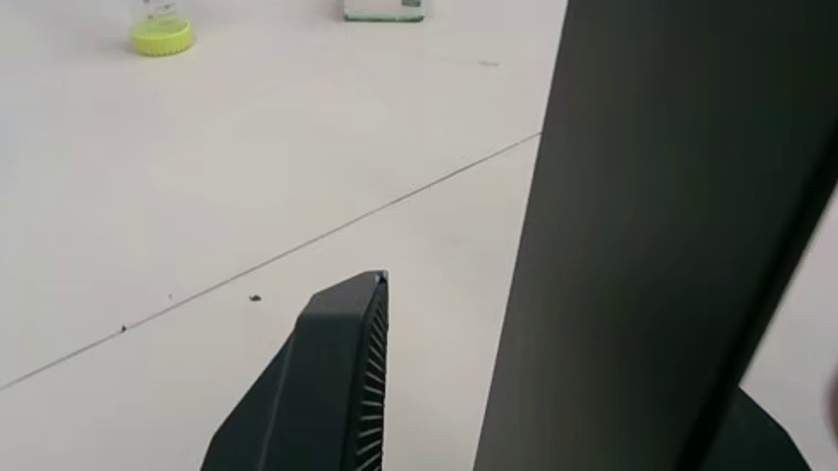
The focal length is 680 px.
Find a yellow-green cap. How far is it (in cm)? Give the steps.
Location: (157, 36)
Edges: (133, 40), (191, 32)
Size in the image = sqrt((191 - 133)^2 + (40 - 32)^2) = 59 px
Actual size ≈ 3.2 cm
Distance from the camera = focal length * actual size / size in the image = 680 * 3.2 / 59 = 36.9 cm
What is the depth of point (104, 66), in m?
0.377
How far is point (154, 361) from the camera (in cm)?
20.2
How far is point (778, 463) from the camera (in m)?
0.066
